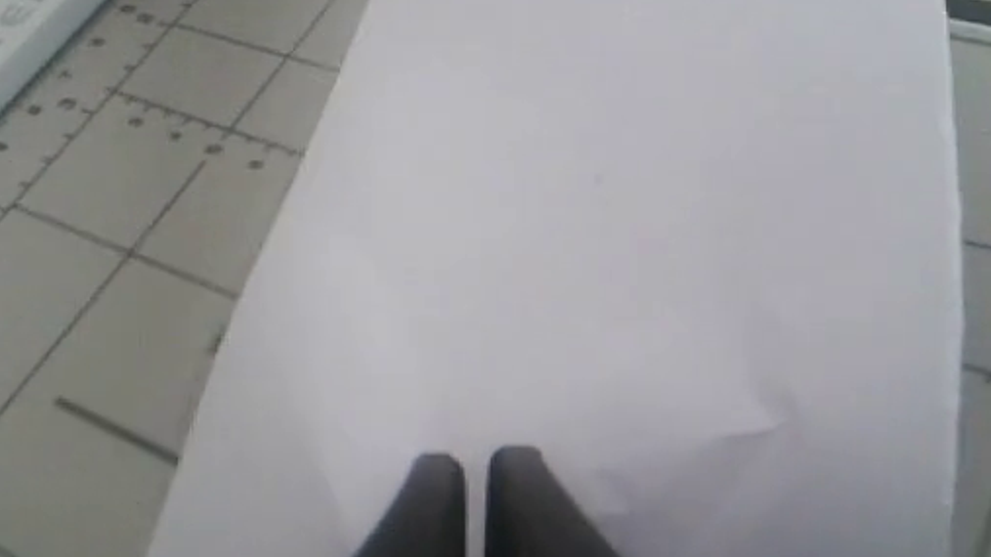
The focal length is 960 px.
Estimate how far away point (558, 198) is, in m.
0.158
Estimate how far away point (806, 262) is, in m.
0.144
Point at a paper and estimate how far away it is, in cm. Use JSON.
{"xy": [622, 212], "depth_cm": 15.5}
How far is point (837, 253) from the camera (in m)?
0.144
